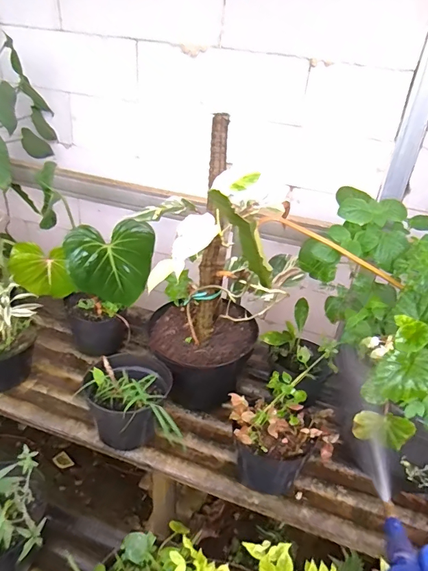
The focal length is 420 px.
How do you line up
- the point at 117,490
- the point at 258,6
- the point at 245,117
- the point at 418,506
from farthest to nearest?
the point at 117,490, the point at 245,117, the point at 258,6, the point at 418,506

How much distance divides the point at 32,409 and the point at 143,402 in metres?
0.34

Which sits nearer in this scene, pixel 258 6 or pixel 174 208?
pixel 174 208

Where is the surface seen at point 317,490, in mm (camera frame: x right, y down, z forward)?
(222, 441, 904)

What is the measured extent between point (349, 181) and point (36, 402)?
1173 mm

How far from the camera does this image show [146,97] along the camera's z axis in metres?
1.53

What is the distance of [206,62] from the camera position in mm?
1399

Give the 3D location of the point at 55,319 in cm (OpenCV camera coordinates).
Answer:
(-48.0, 10.3, 127.3)

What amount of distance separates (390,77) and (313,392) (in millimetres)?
965

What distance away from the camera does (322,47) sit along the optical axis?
1.27 meters

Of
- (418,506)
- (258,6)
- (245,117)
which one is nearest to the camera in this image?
(418,506)

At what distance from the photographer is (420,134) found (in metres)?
1.30

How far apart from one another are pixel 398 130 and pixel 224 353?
0.91 metres

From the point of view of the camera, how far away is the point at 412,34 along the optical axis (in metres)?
1.20

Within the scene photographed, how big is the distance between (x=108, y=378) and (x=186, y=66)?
1.07 m

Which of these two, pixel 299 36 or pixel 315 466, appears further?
pixel 299 36

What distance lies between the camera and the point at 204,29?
134.6cm

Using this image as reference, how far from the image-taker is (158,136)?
5.249ft

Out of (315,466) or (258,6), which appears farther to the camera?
(258,6)

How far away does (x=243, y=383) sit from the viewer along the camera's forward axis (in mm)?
1142

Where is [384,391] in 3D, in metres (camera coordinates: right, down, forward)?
(0.266, 0.165, 0.654)

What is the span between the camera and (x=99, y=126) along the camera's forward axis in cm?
164.7

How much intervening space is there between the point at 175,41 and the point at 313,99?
0.49 metres
